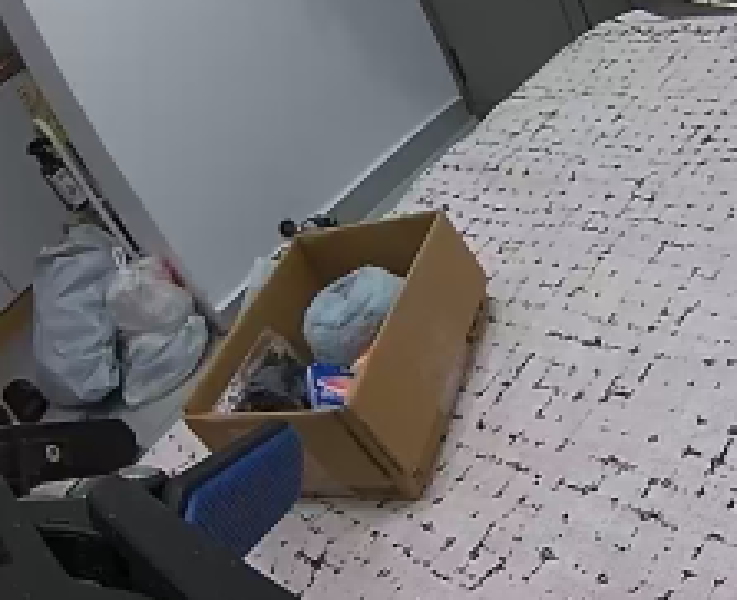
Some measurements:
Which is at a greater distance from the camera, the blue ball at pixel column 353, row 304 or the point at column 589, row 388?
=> The blue ball at pixel column 353, row 304
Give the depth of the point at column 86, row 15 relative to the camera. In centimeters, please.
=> 138.6 cm
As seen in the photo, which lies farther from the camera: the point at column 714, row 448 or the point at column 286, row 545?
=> The point at column 286, row 545
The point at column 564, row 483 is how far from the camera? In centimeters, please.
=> 40.5 cm
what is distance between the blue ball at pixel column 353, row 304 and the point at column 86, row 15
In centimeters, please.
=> 116.6 cm
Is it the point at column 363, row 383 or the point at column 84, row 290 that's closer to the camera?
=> The point at column 363, row 383
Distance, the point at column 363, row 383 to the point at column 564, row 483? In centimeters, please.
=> 12.9 cm
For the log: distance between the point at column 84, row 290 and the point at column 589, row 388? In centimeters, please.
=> 146.5 cm
